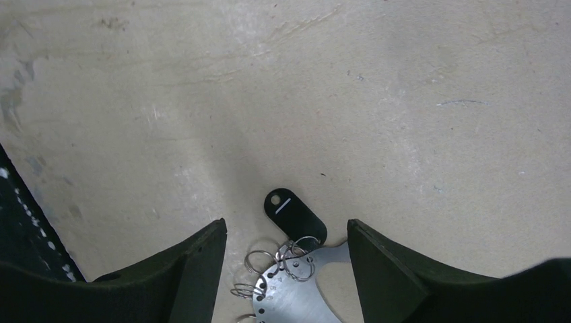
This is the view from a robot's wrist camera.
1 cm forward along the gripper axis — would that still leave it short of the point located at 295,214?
yep
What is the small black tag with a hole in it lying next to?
Some thin metal rings
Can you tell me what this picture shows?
A dark two-fingered gripper hovers over a worn, pale surface where a small black tag, some metal rings and a flat silvery metal piece are lying.
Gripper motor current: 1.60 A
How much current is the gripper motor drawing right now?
The gripper motor is drawing 1.60 A.
